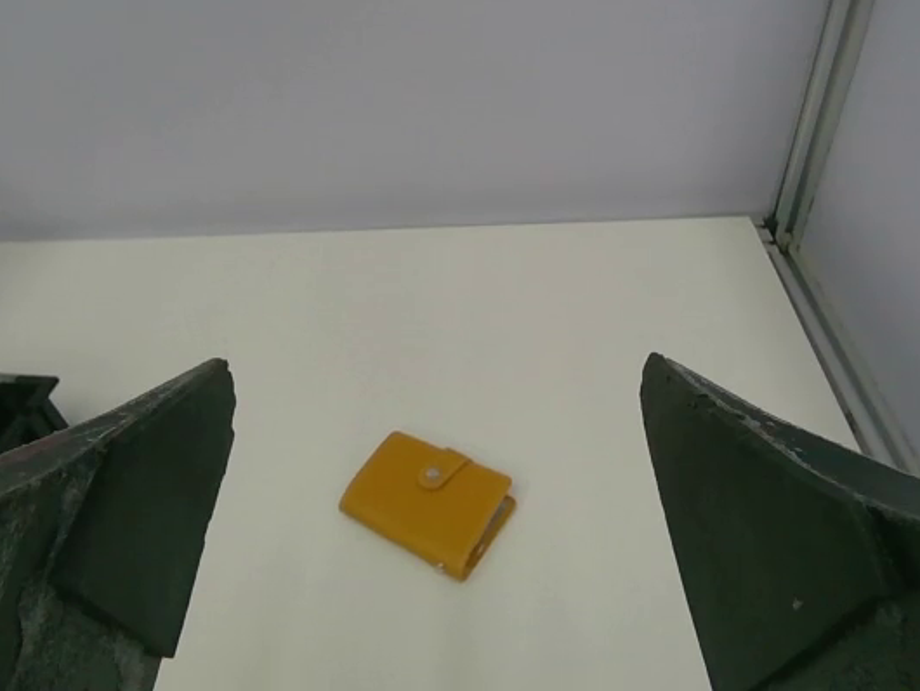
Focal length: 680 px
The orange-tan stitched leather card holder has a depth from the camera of forty-eight centimetres.
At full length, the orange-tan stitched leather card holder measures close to eleven centimetres.
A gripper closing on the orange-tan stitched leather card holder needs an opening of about eight centimetres.
